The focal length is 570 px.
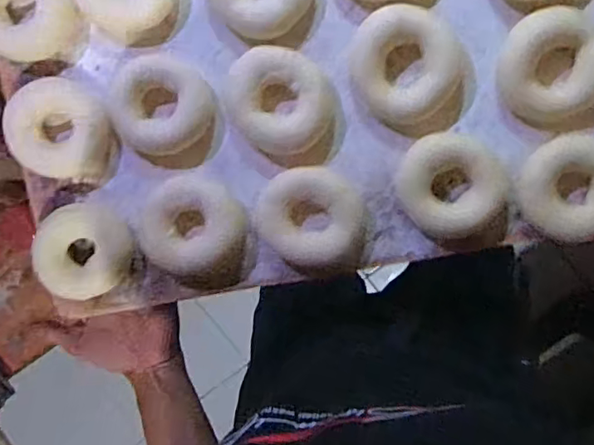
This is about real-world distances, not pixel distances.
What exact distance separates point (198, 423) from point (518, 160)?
0.367m

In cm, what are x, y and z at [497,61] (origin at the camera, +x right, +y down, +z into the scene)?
(16.0, -12.9, 45.3)

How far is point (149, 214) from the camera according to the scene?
49.4cm

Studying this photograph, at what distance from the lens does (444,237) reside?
47.5cm

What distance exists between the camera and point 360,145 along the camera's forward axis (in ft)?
1.586

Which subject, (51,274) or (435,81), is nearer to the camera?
(435,81)

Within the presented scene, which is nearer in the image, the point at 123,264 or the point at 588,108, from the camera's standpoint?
the point at 588,108

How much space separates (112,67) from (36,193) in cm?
13.1

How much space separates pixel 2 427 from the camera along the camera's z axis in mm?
850

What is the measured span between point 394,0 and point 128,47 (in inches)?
8.96

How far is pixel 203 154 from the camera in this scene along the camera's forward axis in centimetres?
49.3

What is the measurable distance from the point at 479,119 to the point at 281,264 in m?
0.206

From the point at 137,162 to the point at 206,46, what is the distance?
11.7cm

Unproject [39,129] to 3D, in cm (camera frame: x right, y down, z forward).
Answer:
(-22.1, -8.0, 49.9)

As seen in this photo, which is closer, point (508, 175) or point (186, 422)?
point (508, 175)

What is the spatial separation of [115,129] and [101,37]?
0.263ft

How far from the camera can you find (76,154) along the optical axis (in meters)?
0.502

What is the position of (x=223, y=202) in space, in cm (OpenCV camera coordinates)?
(-6.2, -1.7, 49.3)

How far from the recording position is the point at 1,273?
857mm

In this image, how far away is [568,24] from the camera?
44.0 centimetres

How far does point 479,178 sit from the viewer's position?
0.454 m
